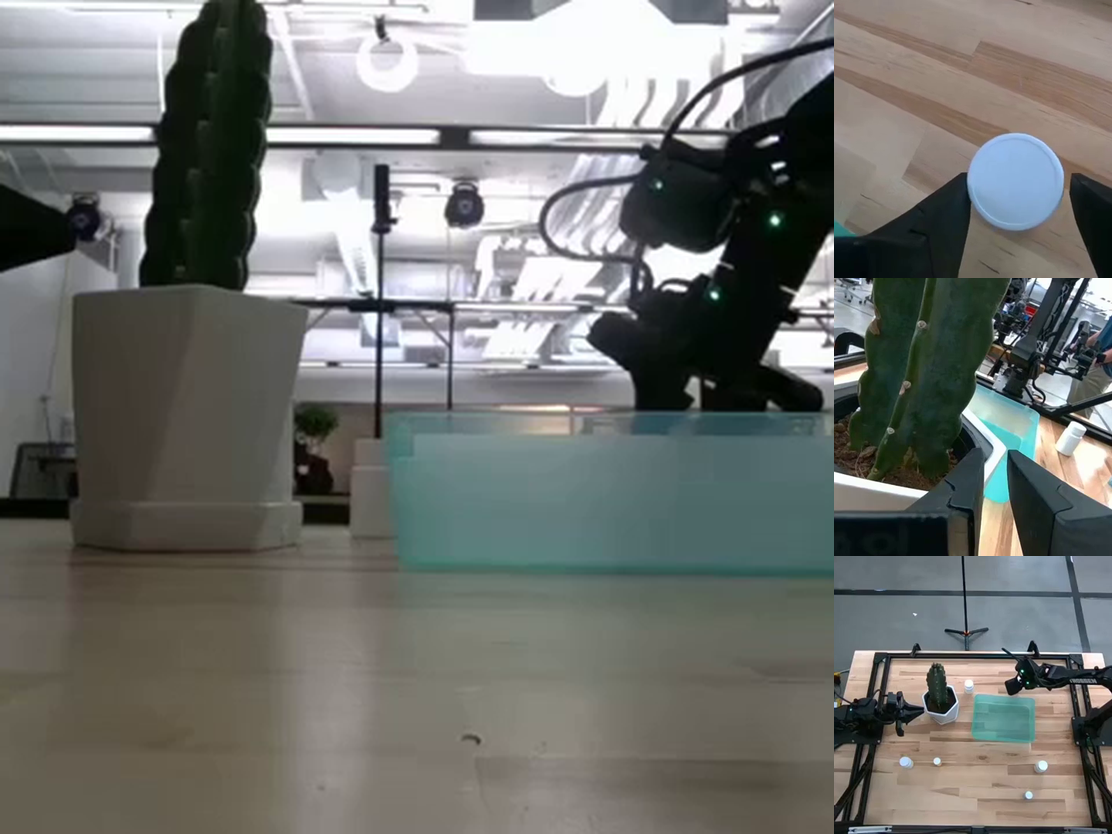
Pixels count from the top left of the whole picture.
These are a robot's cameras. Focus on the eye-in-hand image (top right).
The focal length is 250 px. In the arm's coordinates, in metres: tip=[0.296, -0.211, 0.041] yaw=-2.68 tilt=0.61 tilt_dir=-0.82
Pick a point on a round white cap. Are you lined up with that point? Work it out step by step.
Round white cap: at (980, 202)
Where the gripper would land if lowered vertically: (1025, 181)
Offset right in the image ≈ -0.016 m
Offset up in the image ≈ -0.009 m
Image right, in the arm's axes = (cos(yaw), sin(yaw)) = (cos(-2.68), sin(-2.68)) = (-0.895, -0.445)
Image up, in the arm's axes = (-sin(yaw), cos(yaw)) = (0.445, -0.895)
Move = offset right × image right + offset up × image up = -0.016 × (-0.895, -0.445) + (-0.009) × (0.445, -0.895) = (0.010, 0.015) m
Goal = tip + move = (0.296, -0.211) + (0.010, 0.015) = (0.306, -0.196) m
Length of the move = √(0.010² + 0.015²) = 0.018 m
Lined up (within 0.02 m)? 0.018 < 0.02, so yes
